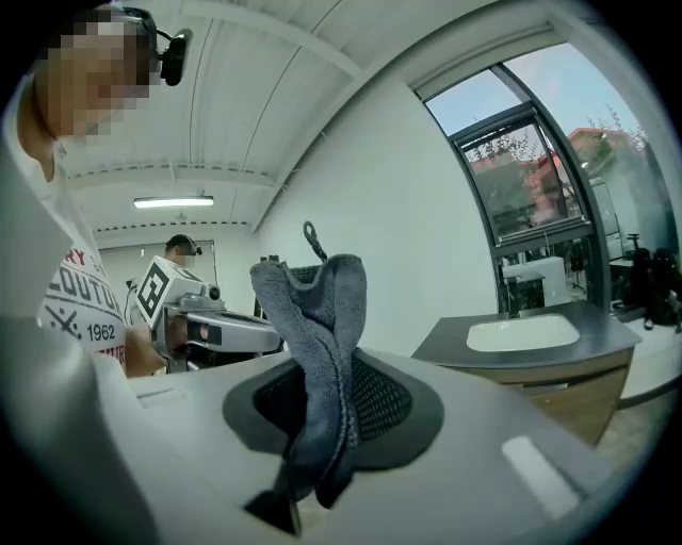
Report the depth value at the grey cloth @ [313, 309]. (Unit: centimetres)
8.7

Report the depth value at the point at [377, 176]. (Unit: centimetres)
116.1

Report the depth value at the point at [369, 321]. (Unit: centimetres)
135.9

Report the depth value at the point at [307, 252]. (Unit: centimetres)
207.0

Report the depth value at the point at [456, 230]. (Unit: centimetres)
79.2

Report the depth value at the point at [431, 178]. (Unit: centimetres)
86.0

